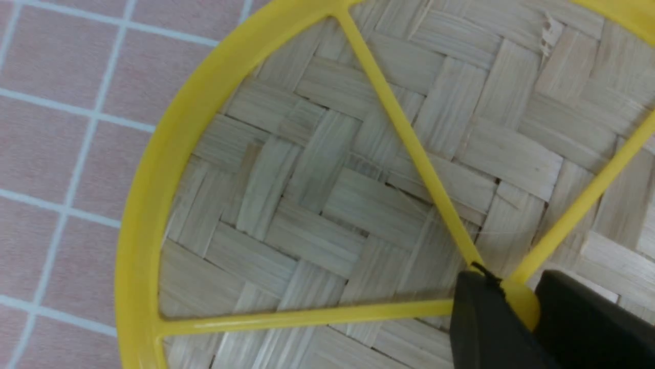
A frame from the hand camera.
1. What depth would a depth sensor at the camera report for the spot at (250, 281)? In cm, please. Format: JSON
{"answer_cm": 13.2}
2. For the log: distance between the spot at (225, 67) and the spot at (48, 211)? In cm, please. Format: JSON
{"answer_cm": 10.2}
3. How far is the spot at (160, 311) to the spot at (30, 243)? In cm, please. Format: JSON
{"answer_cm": 8.6}
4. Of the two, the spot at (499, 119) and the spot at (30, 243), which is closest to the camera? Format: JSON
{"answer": "spot at (499, 119)"}
